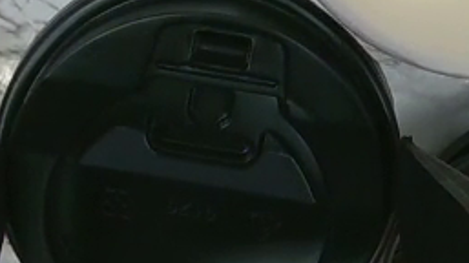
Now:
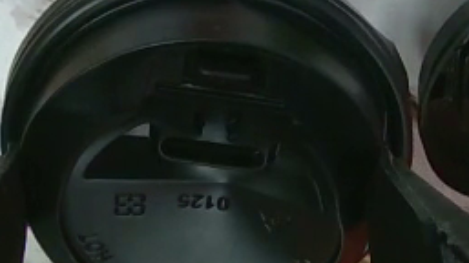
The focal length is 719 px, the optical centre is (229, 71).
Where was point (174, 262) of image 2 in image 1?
moved
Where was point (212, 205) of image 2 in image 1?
moved
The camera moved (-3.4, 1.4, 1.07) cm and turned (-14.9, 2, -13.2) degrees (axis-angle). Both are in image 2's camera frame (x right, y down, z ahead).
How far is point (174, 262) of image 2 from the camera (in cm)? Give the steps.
In image 1: it moved, so can't triangulate
Depth by eye ≈ 15.2 cm
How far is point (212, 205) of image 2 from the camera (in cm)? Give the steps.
In image 1: it moved, so can't triangulate
Depth by eye ≈ 14.4 cm
